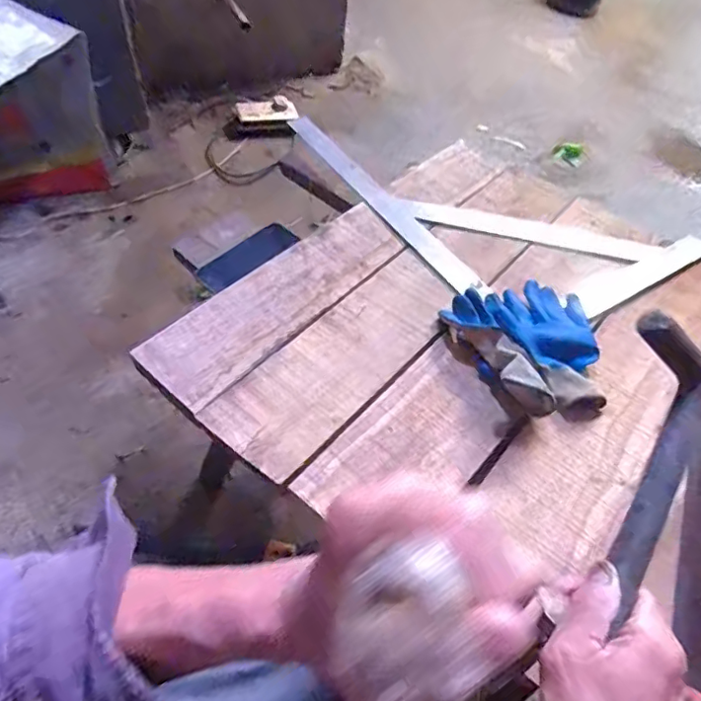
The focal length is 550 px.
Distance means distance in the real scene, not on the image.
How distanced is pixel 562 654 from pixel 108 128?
1.60 metres

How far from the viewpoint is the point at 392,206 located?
833mm

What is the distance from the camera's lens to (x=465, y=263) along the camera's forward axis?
2.549 ft

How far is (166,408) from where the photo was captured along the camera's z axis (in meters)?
1.13

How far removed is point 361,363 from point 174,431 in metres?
0.59

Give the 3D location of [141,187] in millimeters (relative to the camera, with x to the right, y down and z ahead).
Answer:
(-585, -457, 1540)

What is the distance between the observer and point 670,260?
80.0 cm

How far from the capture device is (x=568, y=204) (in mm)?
899

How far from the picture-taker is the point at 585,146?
2.02m

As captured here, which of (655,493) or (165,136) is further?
(165,136)

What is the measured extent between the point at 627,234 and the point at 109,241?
1.21 metres

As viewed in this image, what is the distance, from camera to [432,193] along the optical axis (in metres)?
0.88

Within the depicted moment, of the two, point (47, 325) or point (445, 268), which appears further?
point (47, 325)

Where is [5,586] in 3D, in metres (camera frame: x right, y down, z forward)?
(-0.177, 0.121, 0.282)

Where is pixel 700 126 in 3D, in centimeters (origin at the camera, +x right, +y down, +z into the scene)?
(136.2, -87.0, 214.0)

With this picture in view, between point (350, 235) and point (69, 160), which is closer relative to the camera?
point (350, 235)

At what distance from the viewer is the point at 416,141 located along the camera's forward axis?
1.97m

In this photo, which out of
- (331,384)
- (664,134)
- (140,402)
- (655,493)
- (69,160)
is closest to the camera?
(655,493)

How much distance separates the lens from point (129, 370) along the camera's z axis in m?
1.20

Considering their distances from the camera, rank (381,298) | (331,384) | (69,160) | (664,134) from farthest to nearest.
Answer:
(664,134)
(69,160)
(381,298)
(331,384)

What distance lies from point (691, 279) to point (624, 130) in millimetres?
1703

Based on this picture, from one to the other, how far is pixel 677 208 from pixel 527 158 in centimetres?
53.1

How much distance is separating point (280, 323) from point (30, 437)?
0.69 metres
